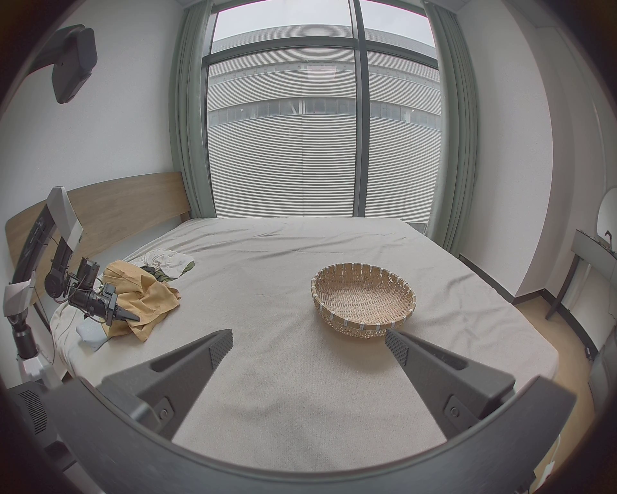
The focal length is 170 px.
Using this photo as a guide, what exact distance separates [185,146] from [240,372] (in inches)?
67.15

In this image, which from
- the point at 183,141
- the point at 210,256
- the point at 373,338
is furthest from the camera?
the point at 183,141

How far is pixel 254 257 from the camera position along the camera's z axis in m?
0.729

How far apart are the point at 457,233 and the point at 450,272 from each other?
3.547 feet

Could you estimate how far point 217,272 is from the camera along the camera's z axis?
62.1cm

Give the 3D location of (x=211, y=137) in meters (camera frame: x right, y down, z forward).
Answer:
(-0.918, -1.038, 1.268)

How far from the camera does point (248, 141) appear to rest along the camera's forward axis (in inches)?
50.79

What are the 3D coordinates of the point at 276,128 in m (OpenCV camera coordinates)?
(-0.277, -1.031, 1.244)

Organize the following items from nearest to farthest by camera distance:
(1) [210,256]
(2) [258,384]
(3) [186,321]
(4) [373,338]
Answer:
1. (2) [258,384]
2. (4) [373,338]
3. (3) [186,321]
4. (1) [210,256]

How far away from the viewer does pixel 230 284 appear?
55.9 centimetres

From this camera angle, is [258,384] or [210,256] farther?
[210,256]

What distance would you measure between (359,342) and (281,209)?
1358mm

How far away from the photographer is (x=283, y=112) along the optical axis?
1184 mm

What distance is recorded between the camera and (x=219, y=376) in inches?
10.43

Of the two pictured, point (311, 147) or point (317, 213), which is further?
point (317, 213)

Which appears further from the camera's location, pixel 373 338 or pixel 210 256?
pixel 210 256

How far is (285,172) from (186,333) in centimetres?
138.1

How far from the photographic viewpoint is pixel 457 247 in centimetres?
128.4

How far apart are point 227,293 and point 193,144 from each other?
1.410 metres

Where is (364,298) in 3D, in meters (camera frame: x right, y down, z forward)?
(0.176, 0.157, 0.493)

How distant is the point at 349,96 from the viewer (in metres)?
1.113

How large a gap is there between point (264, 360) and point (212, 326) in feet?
0.595

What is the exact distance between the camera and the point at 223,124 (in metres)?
1.224
